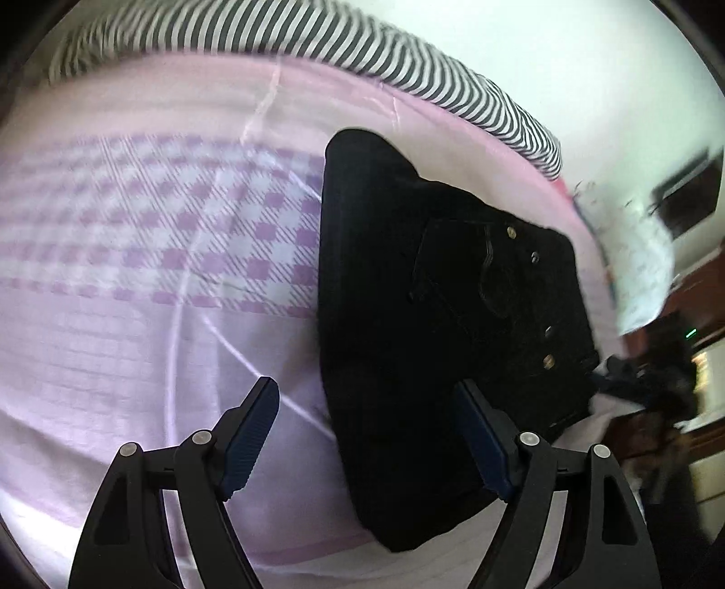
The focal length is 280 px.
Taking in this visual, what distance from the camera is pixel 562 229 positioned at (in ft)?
1.357

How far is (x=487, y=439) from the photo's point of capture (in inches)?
2.88

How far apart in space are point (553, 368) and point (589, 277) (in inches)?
14.97

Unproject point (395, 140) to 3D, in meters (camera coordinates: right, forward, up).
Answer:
(0.034, 0.259, 0.178)

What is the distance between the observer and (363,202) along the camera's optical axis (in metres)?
0.140

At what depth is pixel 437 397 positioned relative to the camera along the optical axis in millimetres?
136

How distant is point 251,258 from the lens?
149 mm

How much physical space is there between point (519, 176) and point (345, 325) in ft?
1.476

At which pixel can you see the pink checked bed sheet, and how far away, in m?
[136,317], 0.108 m

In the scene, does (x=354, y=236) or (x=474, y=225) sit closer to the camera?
(x=354, y=236)

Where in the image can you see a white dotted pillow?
(635, 254)

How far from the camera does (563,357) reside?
19.3 centimetres

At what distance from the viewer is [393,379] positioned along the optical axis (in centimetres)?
13.0

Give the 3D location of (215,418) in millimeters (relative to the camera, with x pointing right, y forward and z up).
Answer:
(-70, 111, -53)

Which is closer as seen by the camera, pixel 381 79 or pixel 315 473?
pixel 315 473

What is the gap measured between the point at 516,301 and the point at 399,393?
0.122 meters

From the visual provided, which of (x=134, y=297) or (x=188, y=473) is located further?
(x=134, y=297)

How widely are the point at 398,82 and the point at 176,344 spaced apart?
40.2 centimetres

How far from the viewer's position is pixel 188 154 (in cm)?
15.1
